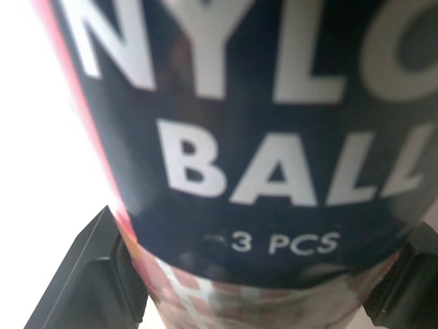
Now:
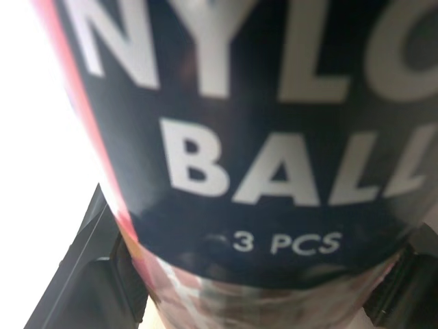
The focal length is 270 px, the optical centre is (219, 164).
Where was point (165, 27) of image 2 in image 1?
moved
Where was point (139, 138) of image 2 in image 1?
moved
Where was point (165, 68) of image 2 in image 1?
moved
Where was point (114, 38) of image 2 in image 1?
moved
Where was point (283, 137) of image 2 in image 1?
moved
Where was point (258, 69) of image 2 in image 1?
moved
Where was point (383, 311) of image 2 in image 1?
on the gripper
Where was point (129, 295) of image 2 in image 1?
on the gripper
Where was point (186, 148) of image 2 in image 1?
moved
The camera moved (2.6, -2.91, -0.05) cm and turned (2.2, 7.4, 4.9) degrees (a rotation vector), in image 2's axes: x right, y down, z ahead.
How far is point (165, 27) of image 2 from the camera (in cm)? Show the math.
Same point in image 1: it moved, so can't triangulate
Depth ≈ 3.1 cm
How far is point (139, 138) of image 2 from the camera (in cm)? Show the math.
Same point in image 1: it moved, so can't triangulate
Depth ≈ 4.1 cm
